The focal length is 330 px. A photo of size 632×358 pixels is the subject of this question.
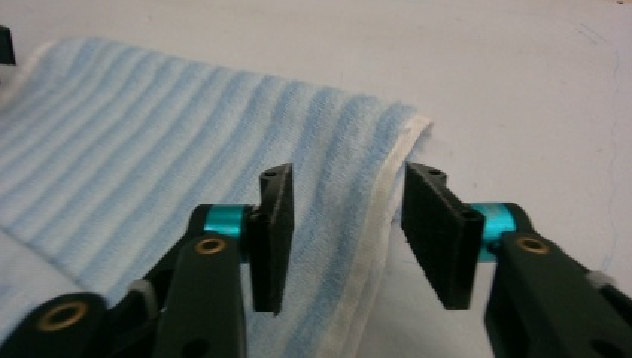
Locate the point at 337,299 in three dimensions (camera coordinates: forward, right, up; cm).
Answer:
(11.9, 0.8, -4.4)

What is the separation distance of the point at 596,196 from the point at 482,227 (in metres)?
0.095

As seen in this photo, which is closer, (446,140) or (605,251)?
(605,251)

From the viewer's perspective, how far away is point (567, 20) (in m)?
0.190

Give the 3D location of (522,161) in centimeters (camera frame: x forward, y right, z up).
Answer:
(14.1, 9.0, 0.7)

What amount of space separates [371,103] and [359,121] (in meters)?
0.012

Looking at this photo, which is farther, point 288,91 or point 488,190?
point 288,91

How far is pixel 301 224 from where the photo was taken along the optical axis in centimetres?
13.8

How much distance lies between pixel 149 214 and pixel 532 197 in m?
0.168

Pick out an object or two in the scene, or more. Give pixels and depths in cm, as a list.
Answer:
- towel [149,149]: 17.8 cm

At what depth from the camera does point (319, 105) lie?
17.0cm

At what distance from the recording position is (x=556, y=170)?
0.445ft

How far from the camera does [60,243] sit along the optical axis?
0.492ft

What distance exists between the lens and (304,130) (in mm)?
167

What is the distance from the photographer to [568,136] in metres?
0.145

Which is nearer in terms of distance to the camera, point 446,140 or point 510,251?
point 510,251

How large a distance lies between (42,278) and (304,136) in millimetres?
134

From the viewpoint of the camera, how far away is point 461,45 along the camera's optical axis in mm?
191
